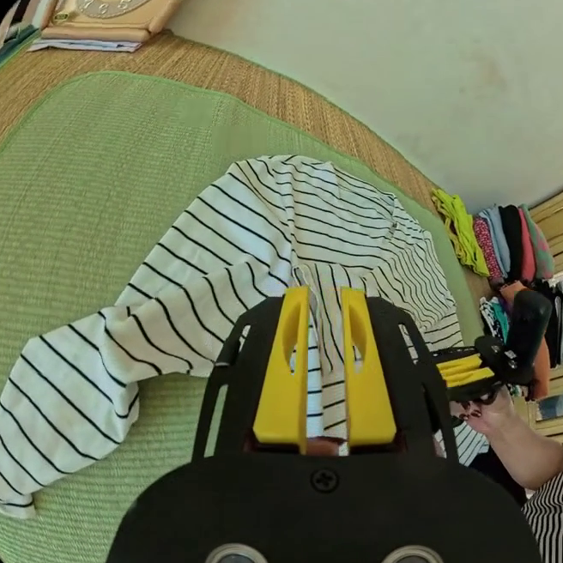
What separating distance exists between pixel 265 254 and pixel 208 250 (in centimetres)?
7.1

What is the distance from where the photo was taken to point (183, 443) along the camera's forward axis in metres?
0.19

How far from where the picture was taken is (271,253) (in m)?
0.31

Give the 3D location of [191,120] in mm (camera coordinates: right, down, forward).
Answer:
(-162, -273, 354)

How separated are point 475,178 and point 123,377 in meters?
1.53

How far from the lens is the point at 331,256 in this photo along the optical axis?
39.2 centimetres

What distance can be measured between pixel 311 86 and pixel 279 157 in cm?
47.5

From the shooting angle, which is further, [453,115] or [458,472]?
[453,115]

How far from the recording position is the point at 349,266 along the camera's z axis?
407mm

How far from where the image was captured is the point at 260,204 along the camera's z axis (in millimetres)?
342

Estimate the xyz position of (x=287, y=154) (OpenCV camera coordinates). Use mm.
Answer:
(6, -253, 448)

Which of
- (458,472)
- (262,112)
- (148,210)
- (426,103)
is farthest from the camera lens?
(426,103)

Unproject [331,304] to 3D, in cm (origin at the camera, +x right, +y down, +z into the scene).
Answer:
(7.4, 3.3, 35.0)

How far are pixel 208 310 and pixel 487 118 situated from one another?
1216 mm

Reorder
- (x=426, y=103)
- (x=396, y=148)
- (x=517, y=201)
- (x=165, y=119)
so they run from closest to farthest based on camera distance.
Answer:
(x=165, y=119)
(x=426, y=103)
(x=396, y=148)
(x=517, y=201)

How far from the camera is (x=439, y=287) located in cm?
56.4

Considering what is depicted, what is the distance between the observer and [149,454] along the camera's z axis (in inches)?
6.88

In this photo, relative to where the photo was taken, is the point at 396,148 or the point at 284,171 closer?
the point at 284,171

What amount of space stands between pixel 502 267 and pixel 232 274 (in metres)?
1.40

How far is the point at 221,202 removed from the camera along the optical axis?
1.038 ft

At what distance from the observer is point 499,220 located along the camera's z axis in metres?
0.96

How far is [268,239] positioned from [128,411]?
0.818 ft
